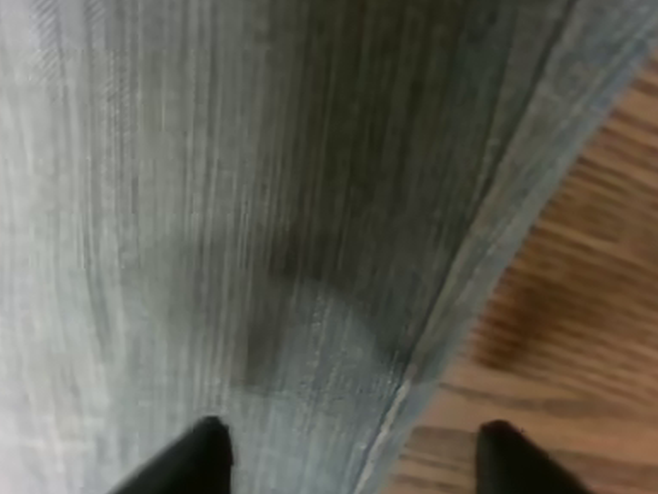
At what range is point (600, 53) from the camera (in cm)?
7.7

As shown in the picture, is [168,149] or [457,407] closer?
[168,149]

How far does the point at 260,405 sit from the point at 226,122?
59mm

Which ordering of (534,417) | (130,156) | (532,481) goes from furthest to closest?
(534,417) → (130,156) → (532,481)

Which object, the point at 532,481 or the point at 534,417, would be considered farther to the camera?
the point at 534,417

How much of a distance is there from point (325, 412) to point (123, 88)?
0.072 m

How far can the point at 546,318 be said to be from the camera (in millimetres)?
100

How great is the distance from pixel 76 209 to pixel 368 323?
0.178 feet

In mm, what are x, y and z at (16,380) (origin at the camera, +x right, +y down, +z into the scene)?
(-64, 28, 117)

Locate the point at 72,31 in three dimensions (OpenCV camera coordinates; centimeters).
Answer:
(-3.7, -3.1, 8.1)

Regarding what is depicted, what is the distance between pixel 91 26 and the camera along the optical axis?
8.0 centimetres

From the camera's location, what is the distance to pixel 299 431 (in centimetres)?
11.7

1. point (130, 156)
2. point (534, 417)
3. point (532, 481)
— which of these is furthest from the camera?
point (534, 417)

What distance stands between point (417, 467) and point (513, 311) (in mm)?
44

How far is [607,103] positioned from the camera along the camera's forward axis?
81 mm

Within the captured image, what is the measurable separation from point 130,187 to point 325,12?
4.2 cm

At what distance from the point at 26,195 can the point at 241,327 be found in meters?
0.043

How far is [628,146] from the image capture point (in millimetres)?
84

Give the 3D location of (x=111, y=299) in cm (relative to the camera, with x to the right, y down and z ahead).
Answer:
(-4.0, 1.0, 10.4)

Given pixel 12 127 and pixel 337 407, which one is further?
pixel 337 407

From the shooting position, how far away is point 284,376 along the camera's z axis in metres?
0.110

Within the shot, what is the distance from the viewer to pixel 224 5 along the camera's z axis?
0.077 meters

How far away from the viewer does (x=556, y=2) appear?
74 mm
